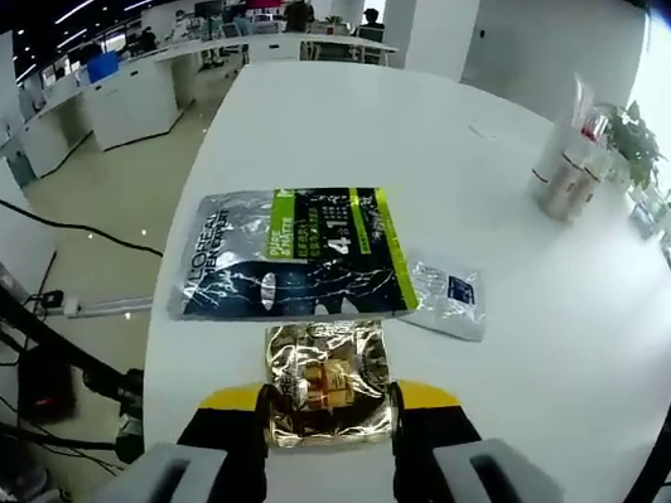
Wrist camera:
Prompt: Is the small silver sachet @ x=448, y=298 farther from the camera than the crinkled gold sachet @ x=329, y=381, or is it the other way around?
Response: My answer is the small silver sachet.

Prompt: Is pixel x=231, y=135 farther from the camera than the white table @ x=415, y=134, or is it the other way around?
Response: My answer is the white table @ x=415, y=134.

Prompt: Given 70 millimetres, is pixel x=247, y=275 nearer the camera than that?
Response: no

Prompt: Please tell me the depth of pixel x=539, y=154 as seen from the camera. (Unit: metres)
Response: I'd estimate 0.429 metres.

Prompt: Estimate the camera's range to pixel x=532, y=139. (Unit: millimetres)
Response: 503 millimetres.

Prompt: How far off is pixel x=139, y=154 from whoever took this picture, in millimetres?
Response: It's about 1664 millimetres away.

